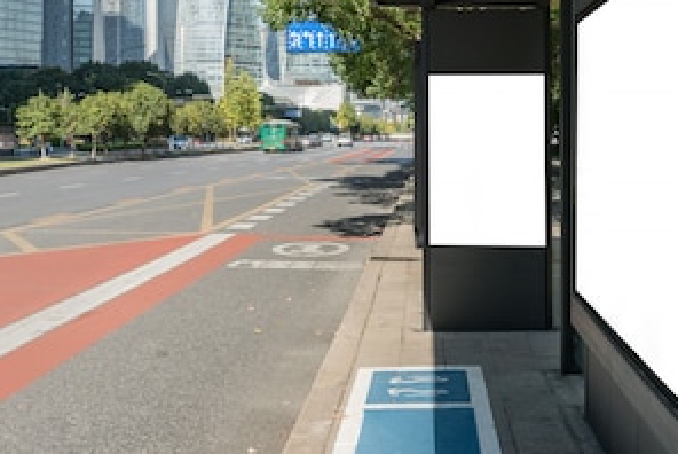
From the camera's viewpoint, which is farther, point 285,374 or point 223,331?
point 223,331

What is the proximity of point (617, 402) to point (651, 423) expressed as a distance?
1608 millimetres

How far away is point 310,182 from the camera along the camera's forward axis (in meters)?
35.7

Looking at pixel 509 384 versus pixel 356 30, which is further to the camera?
pixel 356 30

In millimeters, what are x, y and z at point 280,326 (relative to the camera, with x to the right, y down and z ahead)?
(-581, 978, 9540)

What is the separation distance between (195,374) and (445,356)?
79.4 inches

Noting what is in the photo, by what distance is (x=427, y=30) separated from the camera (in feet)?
28.3

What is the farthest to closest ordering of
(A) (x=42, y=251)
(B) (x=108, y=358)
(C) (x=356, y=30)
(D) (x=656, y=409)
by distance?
(C) (x=356, y=30) → (A) (x=42, y=251) → (B) (x=108, y=358) → (D) (x=656, y=409)

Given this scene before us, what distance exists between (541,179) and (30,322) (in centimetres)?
514

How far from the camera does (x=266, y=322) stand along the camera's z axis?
975 cm

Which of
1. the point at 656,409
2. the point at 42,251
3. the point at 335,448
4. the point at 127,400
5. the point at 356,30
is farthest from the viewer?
the point at 356,30

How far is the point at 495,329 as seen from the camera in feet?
28.9

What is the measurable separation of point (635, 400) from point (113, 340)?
6011 millimetres

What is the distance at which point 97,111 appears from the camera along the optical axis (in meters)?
63.5

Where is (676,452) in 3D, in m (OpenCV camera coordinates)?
(1.10, 0.73, 3.20)

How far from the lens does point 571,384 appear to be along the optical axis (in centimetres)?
696

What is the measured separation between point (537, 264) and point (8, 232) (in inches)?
470

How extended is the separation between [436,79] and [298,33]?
1782 centimetres

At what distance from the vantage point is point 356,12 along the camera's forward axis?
56.4ft

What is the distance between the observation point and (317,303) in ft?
35.6

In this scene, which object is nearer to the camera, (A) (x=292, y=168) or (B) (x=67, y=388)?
(B) (x=67, y=388)

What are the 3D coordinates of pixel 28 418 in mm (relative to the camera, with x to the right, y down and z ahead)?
(-2059, 1264, 6390)

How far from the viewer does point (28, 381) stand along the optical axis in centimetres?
732
